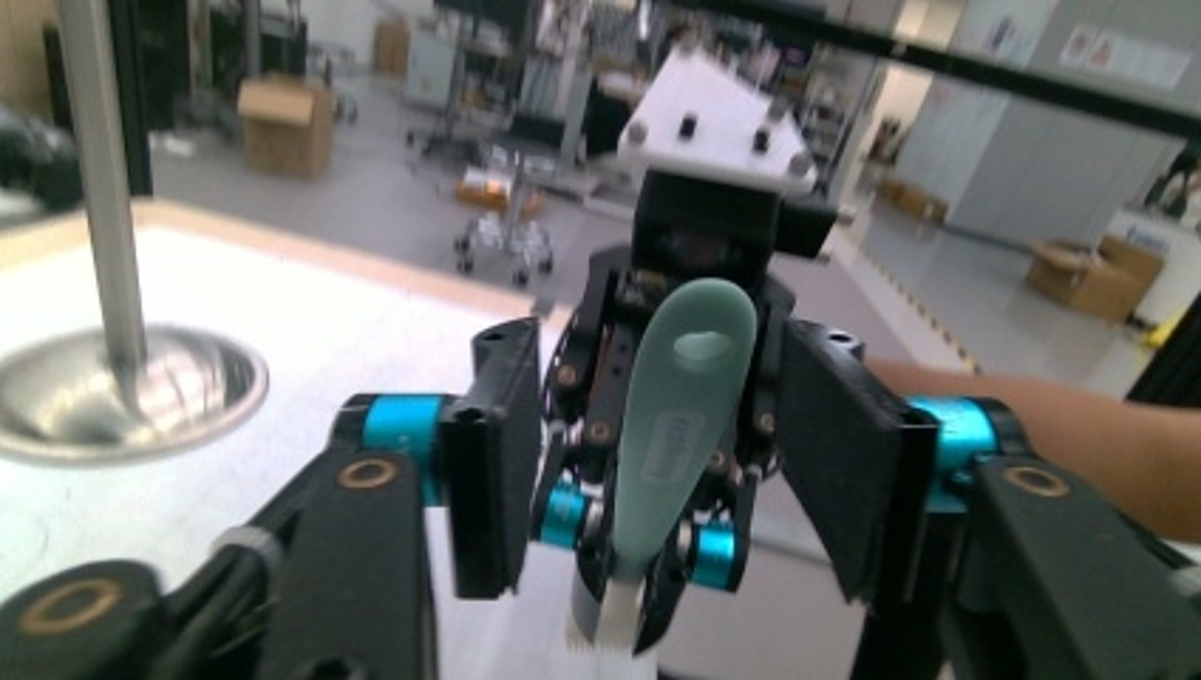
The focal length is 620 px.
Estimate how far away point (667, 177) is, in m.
0.17
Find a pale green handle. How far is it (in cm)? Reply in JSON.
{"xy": [698, 341], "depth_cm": 10.6}
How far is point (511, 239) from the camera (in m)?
2.56
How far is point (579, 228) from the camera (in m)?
3.12
